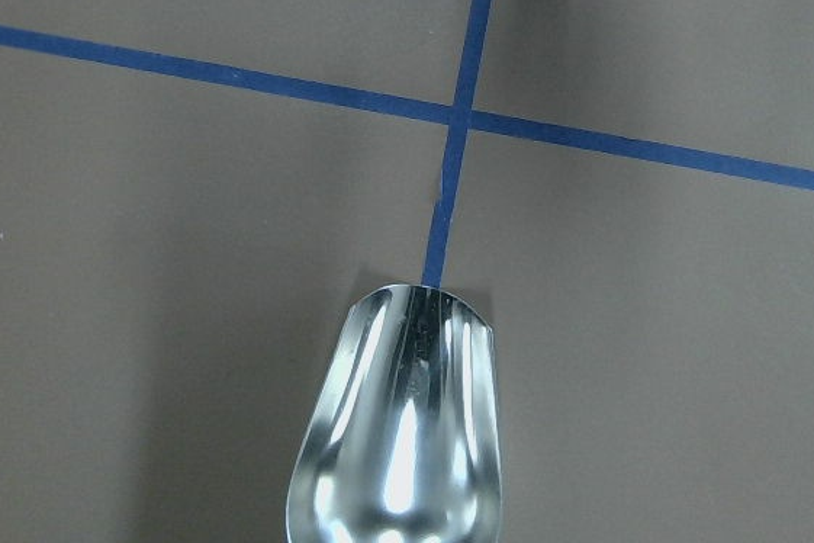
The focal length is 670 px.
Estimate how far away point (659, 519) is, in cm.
34.0
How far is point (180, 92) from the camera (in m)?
0.345
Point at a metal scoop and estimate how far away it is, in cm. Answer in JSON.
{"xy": [396, 466], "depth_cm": 31.1}
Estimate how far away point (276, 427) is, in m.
0.338
